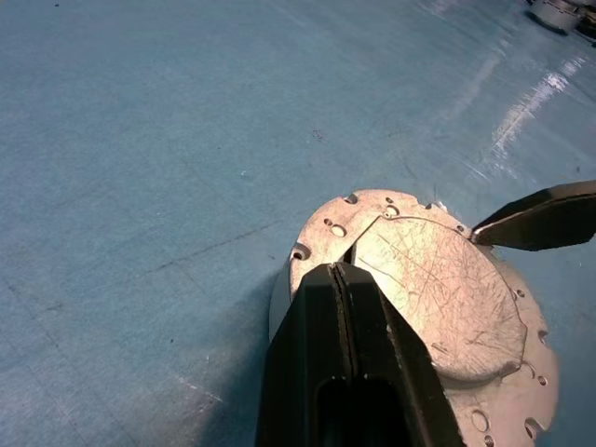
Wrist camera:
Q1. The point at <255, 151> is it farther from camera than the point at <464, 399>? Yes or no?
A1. Yes.

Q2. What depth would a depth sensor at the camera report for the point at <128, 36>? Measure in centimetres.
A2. 22 cm.

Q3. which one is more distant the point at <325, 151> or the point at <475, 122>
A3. The point at <475, 122>.

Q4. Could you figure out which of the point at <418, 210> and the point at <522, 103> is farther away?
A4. The point at <522, 103>.

